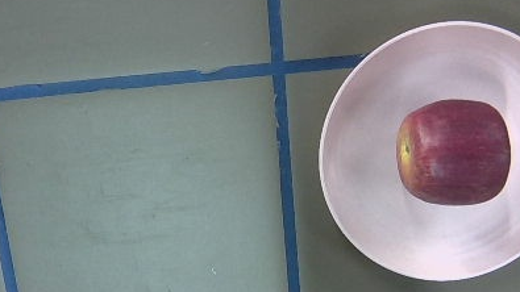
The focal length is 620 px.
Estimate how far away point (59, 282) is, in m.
0.517
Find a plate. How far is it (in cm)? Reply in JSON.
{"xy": [369, 213], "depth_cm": 48.9}
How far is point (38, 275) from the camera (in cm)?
51.6
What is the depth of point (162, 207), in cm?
50.1
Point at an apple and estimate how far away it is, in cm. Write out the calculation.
Pixel: (454, 153)
Edges: (396, 152), (510, 152)
Apparent size = 510 - 396 = 114 px
True size ≈ 7.6 cm
Depth = focal length × true size / apparent size = 620 × 7.6 / 114 = 41.3 cm
